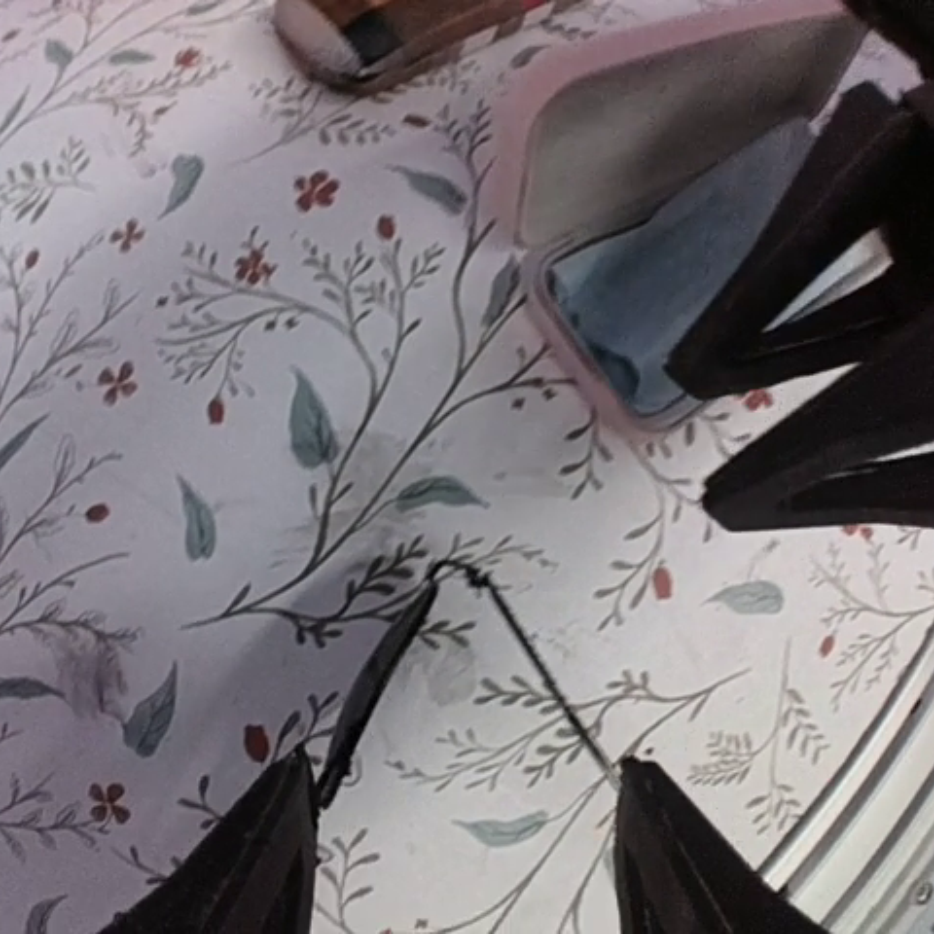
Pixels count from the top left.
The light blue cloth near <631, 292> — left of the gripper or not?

No

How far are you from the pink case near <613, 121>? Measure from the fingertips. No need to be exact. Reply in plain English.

Measured at the fingertips, my distance to the pink case near <613, 121> is 17 cm.

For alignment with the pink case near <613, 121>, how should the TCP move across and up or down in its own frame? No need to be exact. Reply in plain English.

In the gripper's own frame, pointing the fingers straight at the pink case near <613, 121> calls for a shift of 4 cm to the right and 10 cm up.

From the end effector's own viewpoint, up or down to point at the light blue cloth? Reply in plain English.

For the fingers to point right at the light blue cloth, the wrist-cam view says move up.

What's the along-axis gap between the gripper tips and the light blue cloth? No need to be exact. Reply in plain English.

To be level with the light blue cloth, the gripper must still advance 15 cm.

